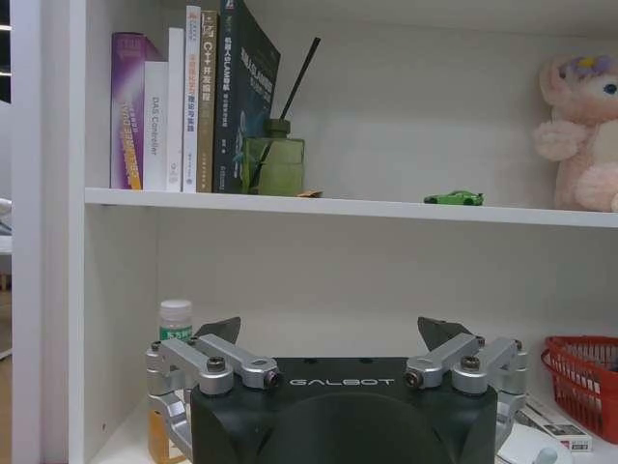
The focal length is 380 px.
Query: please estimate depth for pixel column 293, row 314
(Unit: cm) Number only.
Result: 70.4
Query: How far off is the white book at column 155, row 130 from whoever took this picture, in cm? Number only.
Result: 49.5
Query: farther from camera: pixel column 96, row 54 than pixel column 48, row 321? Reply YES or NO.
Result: NO.
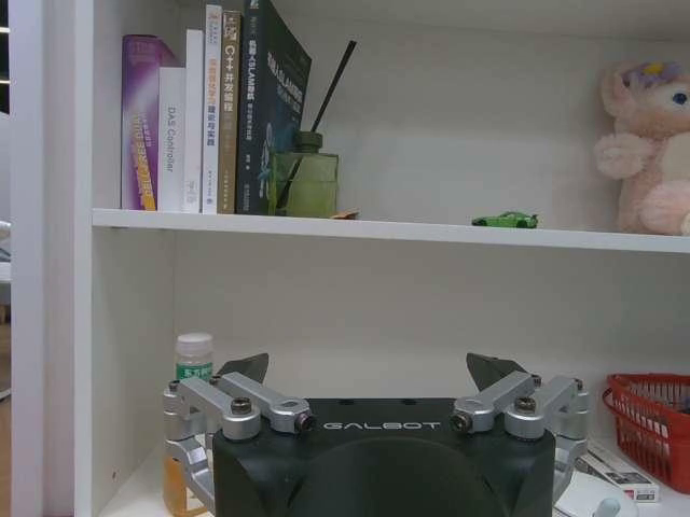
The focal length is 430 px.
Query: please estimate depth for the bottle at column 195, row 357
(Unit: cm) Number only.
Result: 48.2
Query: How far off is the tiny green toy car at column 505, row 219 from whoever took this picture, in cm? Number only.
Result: 54.4
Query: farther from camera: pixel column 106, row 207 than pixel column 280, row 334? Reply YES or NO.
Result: NO.
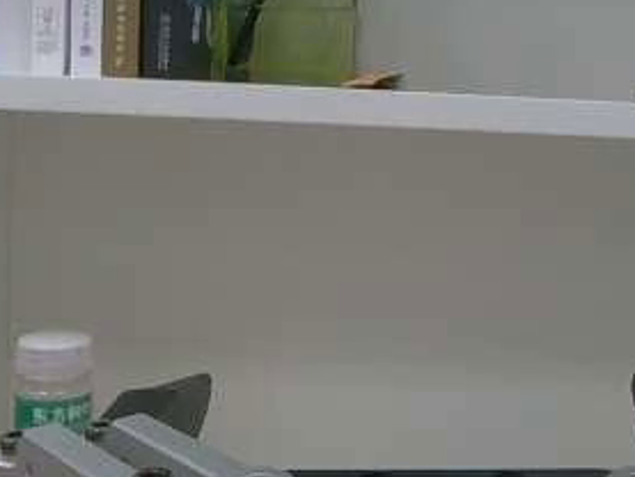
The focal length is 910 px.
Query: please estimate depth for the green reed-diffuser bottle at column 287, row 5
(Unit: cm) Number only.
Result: 55.3
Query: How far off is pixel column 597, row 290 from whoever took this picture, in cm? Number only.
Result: 69.8
